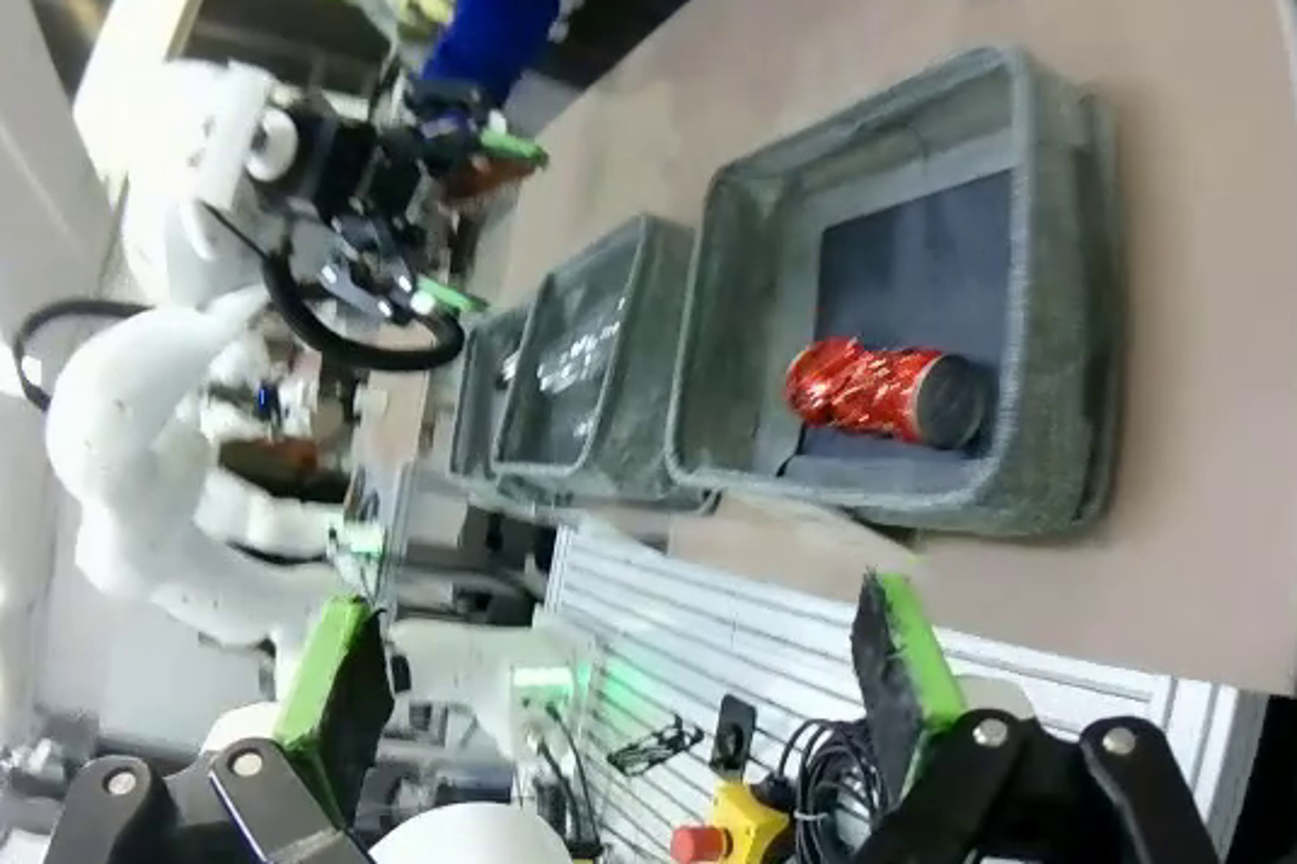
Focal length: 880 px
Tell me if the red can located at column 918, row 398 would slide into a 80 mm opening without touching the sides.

Yep

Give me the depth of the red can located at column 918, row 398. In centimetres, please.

Approx. 41.8 cm

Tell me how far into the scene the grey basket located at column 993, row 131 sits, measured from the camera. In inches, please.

Approx. 17.6 in

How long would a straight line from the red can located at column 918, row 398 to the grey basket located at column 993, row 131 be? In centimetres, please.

Approx. 16.3 cm

